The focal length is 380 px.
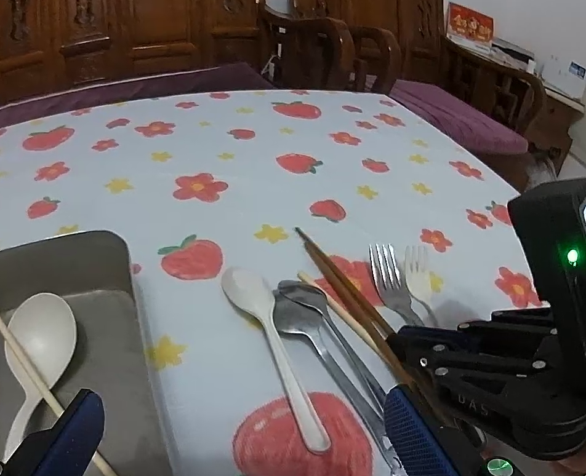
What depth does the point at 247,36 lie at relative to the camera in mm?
1159

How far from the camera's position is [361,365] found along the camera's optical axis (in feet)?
0.769

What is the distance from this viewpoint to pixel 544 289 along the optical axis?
0.124m

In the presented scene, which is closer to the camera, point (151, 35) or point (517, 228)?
point (517, 228)

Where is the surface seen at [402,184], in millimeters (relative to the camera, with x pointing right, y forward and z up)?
(131, 440, 66)

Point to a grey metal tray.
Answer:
(147, 361)

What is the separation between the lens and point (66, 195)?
0.342 m

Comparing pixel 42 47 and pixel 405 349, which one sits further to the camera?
pixel 42 47

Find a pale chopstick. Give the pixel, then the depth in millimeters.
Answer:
[23,361], 173 millimeters

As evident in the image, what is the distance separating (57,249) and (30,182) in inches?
8.49

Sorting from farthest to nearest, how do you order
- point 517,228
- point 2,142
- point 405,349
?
1. point 2,142
2. point 405,349
3. point 517,228

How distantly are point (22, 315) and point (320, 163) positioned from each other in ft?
1.160

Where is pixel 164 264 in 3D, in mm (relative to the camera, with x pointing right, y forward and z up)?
(-100, 281, -20)

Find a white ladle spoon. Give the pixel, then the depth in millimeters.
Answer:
(42, 328), 191 millimeters

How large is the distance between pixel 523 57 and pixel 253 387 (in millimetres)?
1970

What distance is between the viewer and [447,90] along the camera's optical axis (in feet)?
4.784

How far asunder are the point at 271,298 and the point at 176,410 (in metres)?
0.101

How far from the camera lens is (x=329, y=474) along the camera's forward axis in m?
0.175

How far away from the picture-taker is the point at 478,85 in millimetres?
1285

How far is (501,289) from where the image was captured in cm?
32.0
